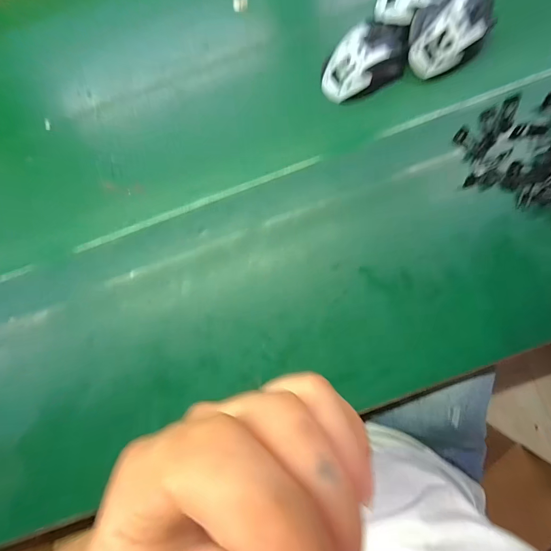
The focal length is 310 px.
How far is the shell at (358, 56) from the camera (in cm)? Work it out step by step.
Edge pixels: (320, 83), (407, 34)
True size ≈ 12.4 cm
Size in the image = √((407 − 320)² + (83 − 34)²) = 100 px
Depth = focal length × true size / size in the image = 310 × 12.4 / 100 = 38.4 cm
